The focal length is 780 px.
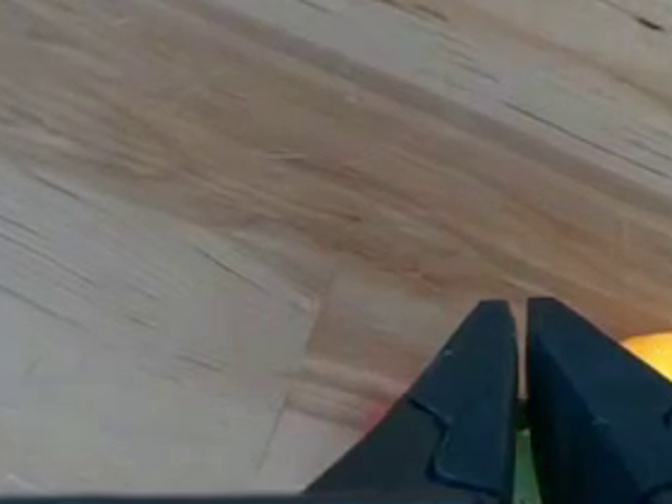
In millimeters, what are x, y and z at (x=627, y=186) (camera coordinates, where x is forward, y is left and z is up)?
(124, -49, 11)

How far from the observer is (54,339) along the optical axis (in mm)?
138

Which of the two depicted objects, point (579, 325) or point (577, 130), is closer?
point (579, 325)

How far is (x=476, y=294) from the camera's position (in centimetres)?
13.2

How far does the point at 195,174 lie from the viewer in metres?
0.128

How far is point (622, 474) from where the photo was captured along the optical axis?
0.061 m

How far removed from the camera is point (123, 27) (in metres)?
0.122

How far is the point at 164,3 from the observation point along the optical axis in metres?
0.120

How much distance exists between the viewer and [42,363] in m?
0.139

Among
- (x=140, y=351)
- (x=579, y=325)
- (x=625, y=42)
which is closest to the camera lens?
(x=579, y=325)

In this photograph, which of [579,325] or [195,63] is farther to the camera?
[195,63]

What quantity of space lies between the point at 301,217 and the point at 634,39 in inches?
2.41

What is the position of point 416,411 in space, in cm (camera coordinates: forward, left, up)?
(7.2, -0.8, -1.4)

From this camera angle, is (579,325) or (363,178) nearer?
(579,325)

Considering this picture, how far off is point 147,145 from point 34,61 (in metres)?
0.021

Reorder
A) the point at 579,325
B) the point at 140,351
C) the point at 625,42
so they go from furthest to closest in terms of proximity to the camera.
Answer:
the point at 140,351 → the point at 625,42 → the point at 579,325

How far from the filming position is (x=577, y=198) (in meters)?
0.125

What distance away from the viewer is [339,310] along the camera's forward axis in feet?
0.439

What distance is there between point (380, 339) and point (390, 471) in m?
0.073

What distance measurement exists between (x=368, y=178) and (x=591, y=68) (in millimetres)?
40

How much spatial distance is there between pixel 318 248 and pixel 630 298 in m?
0.054

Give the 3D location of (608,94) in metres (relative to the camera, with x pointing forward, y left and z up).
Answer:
(0.120, -0.044, 0.026)
